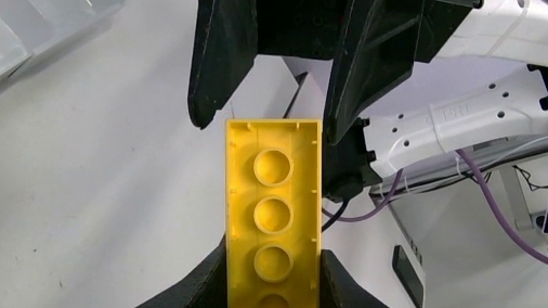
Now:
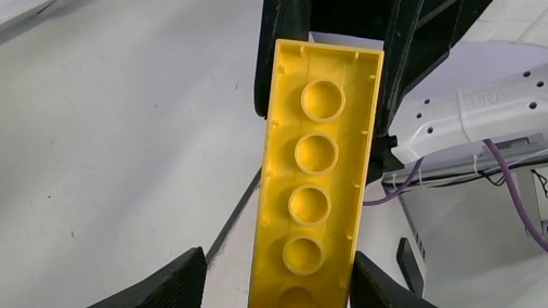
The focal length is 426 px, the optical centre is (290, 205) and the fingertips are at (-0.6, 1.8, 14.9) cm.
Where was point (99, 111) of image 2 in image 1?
[77, 161]
